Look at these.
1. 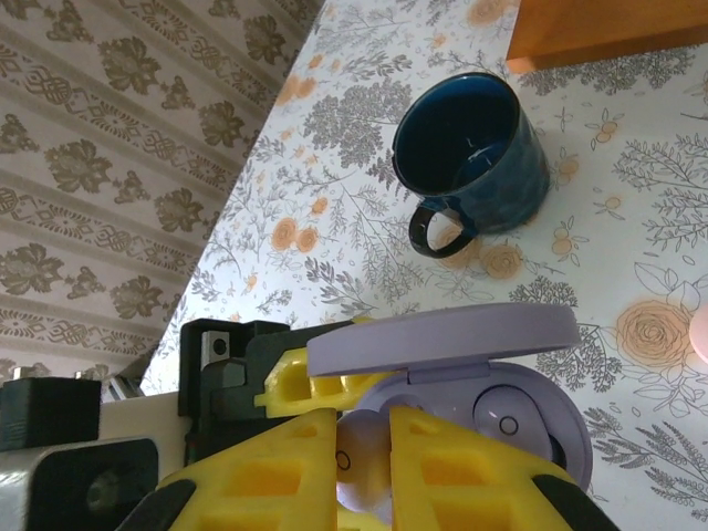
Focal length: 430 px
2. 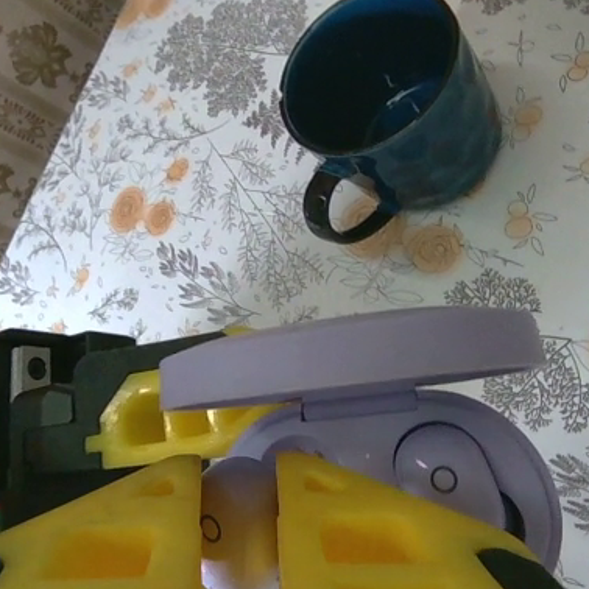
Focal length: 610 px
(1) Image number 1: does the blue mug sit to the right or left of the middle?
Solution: Right
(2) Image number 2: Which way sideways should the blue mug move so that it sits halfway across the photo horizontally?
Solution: Left
